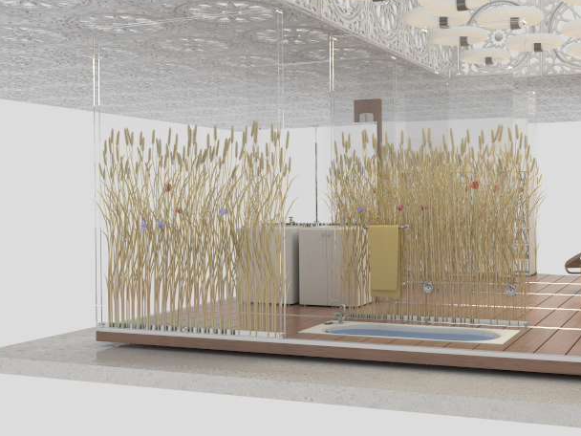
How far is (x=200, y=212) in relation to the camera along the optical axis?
276 inches

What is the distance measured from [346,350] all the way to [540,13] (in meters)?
4.55

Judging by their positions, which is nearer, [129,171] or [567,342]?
[567,342]

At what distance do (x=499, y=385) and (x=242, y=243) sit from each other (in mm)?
2343

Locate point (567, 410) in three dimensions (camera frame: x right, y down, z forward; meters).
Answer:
(1.68, 1.17, 5.09)

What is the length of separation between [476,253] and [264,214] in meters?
1.91

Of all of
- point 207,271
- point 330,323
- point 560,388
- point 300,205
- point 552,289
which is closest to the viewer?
point 560,388

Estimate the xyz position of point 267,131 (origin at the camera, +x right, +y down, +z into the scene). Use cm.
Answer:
(-18, -68, 672)

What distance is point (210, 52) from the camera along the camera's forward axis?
22.7ft

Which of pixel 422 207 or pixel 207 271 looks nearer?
pixel 207 271

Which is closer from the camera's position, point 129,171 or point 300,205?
point 129,171

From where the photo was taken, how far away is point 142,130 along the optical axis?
7244 millimetres

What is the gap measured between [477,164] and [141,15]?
333 centimetres

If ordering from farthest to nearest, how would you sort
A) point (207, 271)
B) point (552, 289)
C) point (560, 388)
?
point (552, 289) → point (207, 271) → point (560, 388)

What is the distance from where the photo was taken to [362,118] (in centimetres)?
769

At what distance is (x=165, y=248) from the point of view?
7.17 metres

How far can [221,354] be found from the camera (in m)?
7.03

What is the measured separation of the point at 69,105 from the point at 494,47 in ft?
32.4

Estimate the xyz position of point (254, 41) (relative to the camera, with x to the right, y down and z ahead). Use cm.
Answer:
(-28, -140, 675)

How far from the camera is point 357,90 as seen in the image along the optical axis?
7.70 m

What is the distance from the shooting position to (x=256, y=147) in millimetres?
6761

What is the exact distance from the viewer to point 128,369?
21.4ft

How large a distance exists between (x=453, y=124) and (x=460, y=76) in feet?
1.40
